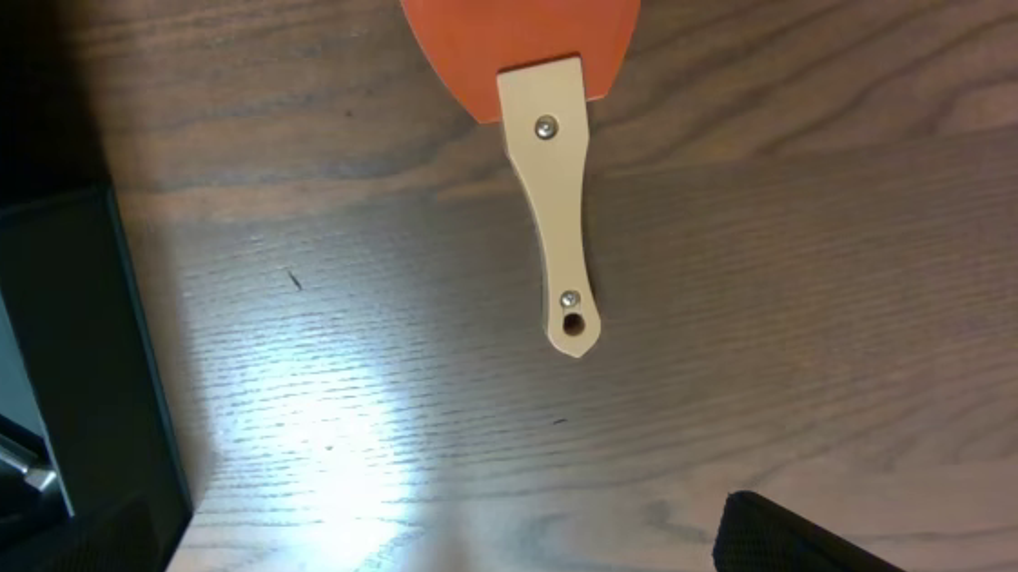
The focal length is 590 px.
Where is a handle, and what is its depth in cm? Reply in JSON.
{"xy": [539, 89], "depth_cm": 23.2}
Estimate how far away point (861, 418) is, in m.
0.308
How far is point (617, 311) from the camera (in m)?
0.284
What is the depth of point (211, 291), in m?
0.277
